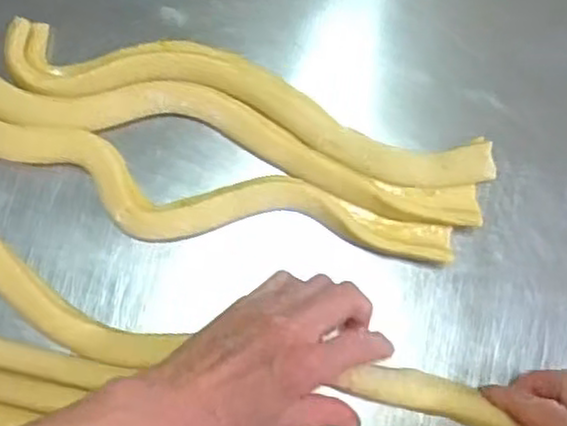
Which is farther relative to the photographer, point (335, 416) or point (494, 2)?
point (494, 2)

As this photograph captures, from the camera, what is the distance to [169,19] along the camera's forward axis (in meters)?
0.52

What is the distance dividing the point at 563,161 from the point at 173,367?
301 millimetres

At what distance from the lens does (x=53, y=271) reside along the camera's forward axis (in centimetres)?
47.1

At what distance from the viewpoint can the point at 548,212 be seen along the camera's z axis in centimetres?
48.9

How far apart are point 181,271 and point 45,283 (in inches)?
3.34

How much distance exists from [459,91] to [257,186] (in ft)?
0.53

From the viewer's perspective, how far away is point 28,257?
1.544ft

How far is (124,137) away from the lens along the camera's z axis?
48.9 cm

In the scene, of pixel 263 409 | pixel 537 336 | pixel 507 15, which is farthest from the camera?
pixel 507 15

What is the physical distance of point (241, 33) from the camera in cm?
51.7

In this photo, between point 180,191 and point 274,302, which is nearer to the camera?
point 274,302

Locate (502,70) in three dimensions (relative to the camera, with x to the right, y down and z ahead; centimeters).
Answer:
(15.5, -10.1, 51.1)

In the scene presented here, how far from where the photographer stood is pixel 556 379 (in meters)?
0.43

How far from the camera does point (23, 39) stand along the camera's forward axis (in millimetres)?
488

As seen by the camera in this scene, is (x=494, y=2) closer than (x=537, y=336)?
No

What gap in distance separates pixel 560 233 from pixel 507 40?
0.468 feet

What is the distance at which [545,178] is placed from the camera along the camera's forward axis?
49.5cm

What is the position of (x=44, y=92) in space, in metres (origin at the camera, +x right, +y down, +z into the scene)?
(-0.158, -0.080, 0.482)

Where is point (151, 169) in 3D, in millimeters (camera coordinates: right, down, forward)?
(-89, -29, 490)

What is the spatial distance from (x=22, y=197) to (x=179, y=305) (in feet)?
0.42

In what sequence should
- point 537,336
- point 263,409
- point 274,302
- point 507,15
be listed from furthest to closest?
point 507,15, point 537,336, point 274,302, point 263,409

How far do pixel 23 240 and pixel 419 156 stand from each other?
266mm
